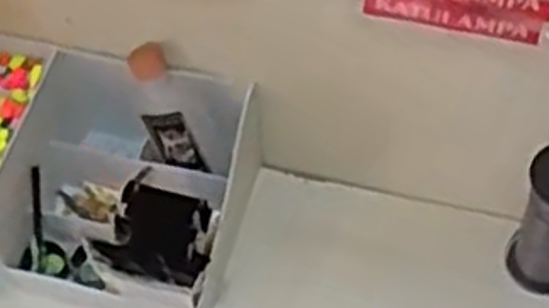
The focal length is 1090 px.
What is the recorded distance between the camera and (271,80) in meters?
0.739

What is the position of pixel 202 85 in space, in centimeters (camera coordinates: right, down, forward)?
(-4.8, -4.6, 72.9)

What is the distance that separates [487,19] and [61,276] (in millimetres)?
352

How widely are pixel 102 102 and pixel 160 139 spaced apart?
0.248 ft

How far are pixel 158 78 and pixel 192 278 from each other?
0.467ft

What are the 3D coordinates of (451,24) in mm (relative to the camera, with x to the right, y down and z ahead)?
(97, -71, 601)

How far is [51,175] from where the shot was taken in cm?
78.7

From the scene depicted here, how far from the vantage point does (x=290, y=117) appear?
0.763 metres

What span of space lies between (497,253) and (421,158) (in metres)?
0.084

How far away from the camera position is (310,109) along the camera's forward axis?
756 millimetres

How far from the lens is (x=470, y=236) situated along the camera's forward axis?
757mm

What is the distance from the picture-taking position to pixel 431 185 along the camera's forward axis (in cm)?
76.7

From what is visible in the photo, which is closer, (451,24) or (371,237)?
(451,24)

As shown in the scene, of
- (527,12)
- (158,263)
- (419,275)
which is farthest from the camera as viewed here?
(419,275)

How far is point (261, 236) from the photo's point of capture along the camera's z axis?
30.53 inches

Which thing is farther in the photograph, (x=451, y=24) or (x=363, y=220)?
(x=363, y=220)

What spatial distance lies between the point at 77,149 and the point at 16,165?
0.275 feet

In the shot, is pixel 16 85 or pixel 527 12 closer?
pixel 527 12

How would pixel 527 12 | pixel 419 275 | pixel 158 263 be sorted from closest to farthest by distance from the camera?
pixel 527 12, pixel 158 263, pixel 419 275

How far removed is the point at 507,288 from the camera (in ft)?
2.437

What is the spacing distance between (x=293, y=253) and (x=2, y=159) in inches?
8.25

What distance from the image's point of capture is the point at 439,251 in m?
0.756

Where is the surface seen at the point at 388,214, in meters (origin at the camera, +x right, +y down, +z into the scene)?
(0.081, 0.043, 0.769)
